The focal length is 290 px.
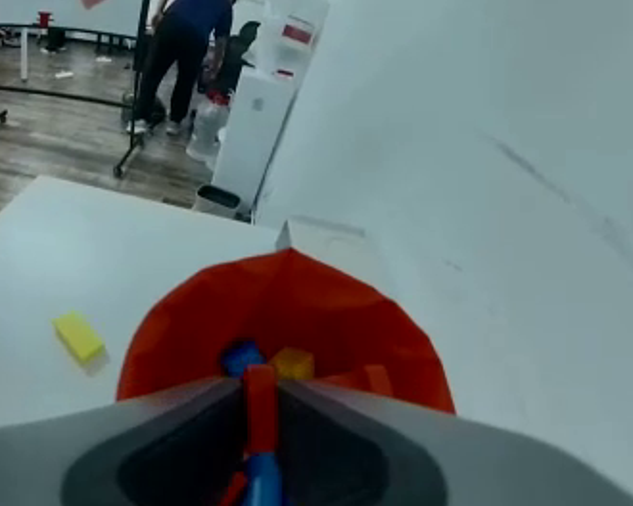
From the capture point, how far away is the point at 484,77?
30.0cm

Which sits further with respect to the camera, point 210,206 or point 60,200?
point 210,206

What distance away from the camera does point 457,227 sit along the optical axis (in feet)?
1.025

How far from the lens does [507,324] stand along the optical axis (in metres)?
0.233

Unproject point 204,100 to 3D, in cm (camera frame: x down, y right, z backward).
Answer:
(-110.3, -77.5, -180.5)

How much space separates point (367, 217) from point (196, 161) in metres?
1.854

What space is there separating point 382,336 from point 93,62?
471.5 centimetres

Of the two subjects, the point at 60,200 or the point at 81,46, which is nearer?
the point at 60,200

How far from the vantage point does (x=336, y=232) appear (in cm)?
44.5

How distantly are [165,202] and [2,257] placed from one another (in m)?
1.396

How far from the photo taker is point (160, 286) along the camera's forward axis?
0.330 m

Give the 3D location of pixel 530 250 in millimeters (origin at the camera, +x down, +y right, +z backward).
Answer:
(-1, 184, -228)

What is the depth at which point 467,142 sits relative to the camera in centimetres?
31.8

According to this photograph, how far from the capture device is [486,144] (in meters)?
0.291

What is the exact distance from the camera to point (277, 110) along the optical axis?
52.06 inches

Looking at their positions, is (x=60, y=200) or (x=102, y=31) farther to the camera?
(x=102, y=31)

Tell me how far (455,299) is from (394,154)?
10.45 inches

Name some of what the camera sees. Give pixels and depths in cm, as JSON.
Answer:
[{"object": "red-rimmed container", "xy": [288, 315], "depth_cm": 20.0}, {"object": "red block", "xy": [261, 432], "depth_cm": 10.2}]
